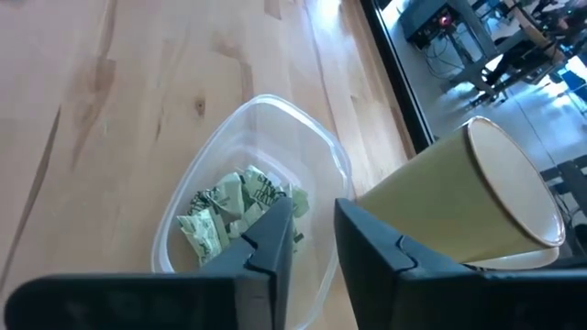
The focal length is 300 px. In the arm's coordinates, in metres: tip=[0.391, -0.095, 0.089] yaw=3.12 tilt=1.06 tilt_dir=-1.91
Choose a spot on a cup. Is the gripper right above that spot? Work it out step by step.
Cup: at (465, 198)
Going straight down, the gripper lands at: (226, 277)
Error right in the picture ≈ 0.112 m
Error up in the picture ≈ 0.039 m
Picture right, in the arm's axes = (cos(yaw), sin(yaw)) = (cos(3.12), sin(3.12)) = (-1.000, 0.022)
Picture up, in the arm's axes = (-sin(yaw), cos(yaw)) = (-0.022, -1.000)
Move = error right · picture right + error up · picture up = 0.112 · (-1.000, 0.022) + 0.039 · (-0.022, -1.000) = (-0.113, -0.037) m
Target = tip + move = (0.391, -0.095) + (-0.113, -0.037) = (0.278, -0.132) m
Distance to move = √((-0.113)² + (-0.037)²) = 0.119 m
Lined up (within 0.02 m)? 0.119 ≥ 0.02, so no
